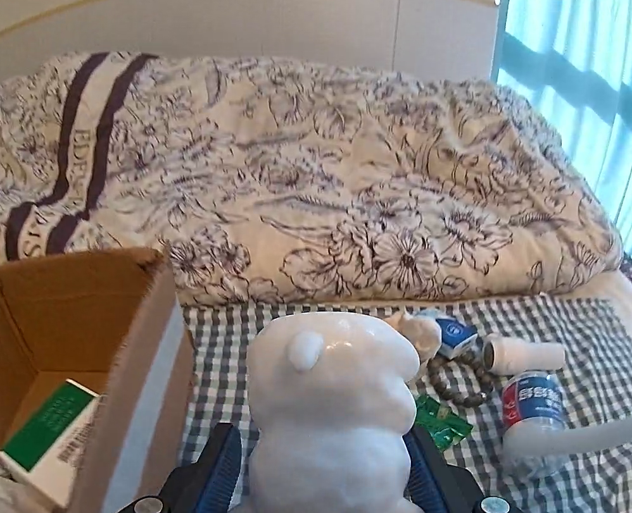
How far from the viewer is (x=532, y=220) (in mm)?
521

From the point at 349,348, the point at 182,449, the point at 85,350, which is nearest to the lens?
the point at 349,348

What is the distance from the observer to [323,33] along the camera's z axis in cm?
106.2

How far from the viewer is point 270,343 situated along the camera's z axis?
92 millimetres

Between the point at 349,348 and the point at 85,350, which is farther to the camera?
the point at 85,350

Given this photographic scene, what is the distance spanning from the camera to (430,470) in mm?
84

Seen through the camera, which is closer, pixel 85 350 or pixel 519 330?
pixel 85 350

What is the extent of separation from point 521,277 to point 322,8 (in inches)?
38.92

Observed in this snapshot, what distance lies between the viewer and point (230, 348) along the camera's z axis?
42.1 cm

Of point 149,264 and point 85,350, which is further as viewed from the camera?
point 85,350

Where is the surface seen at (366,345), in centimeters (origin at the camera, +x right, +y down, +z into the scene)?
(1.2, 2.1, 8.9)

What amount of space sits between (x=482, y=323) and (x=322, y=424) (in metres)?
0.428

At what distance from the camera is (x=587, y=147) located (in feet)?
4.216

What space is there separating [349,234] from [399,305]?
0.115 m

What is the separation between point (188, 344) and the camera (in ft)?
1.096

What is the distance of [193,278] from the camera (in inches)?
18.20

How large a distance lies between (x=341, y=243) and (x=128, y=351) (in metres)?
0.320

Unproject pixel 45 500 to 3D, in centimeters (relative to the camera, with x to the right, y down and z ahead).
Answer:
(-18.1, 14.8, 17.2)

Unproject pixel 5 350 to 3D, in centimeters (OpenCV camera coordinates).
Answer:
(-33.4, 8.0, 31.2)

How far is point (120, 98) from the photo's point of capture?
67.1 centimetres

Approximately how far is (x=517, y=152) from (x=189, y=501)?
2.287 feet

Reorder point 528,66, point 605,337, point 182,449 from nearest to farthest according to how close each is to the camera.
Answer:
point 182,449 < point 605,337 < point 528,66

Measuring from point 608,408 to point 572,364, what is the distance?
0.076 meters
